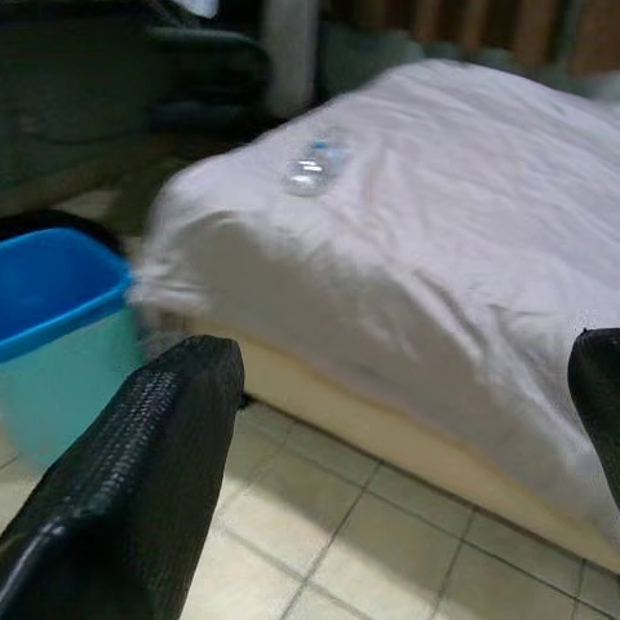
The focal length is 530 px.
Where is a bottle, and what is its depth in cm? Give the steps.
Position in the image: (310, 175)
Endpoints: (303, 152), (335, 177)
Size in pixels = sqrt((335 - 303)**2 + (177 - 152)**2) = 41 px
Actual size ~ 6.0 cm
Distance = focal length * actual size / size in pixels = 530 * 6.0 / 41 = 77.6 cm
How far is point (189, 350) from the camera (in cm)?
8.8
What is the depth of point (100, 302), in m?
0.79
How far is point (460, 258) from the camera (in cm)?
67.9
